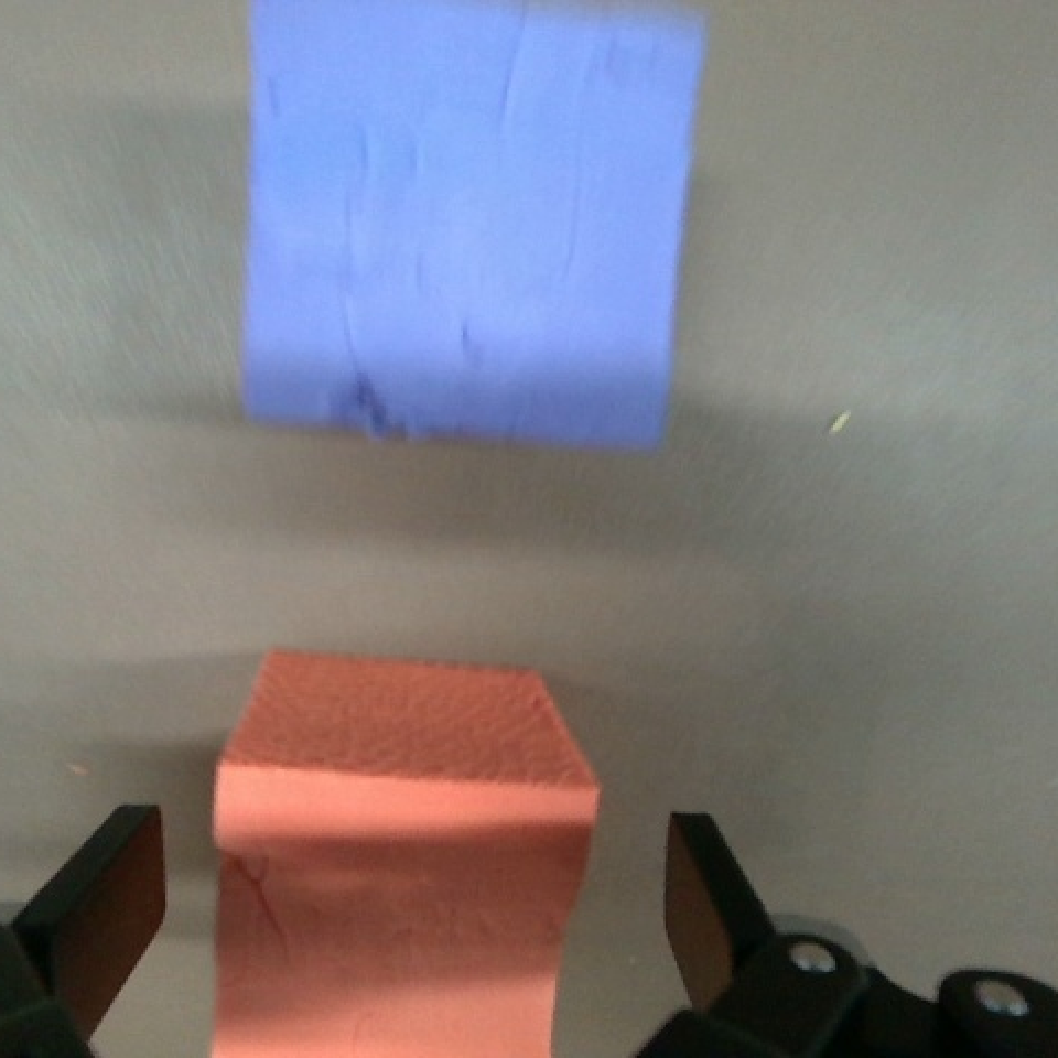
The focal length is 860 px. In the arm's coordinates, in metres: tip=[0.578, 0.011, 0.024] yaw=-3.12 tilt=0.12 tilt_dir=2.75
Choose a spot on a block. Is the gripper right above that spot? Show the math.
Block: pixel (406, 803)
Where the gripper would land: (416, 861)
Offset right in the picture ~ -0.002 m
Offset up in the picture ~ 0.026 m
Picture right, in the arm's axes = (cos(yaw), sin(yaw)) = (cos(-3.12), sin(-3.12)) = (-1.000, -0.022)
Picture up, in the arm's axes = (-sin(yaw), cos(yaw)) = (0.022, -1.000)
Move = offset right * picture right + offset up * picture up = -0.002 * (-1.000, -0.022) + 0.026 * (0.022, -1.000) = (0.003, -0.026) m
Target = tip + move = (0.578, 0.011) + (0.003, -0.026) = (0.581, -0.015) m
Length of the move = sqrt(0.003**2 + (-0.026)**2) = 0.026 m
Lined up (within 0.02 m)? 0.026 >= 0.02, so no
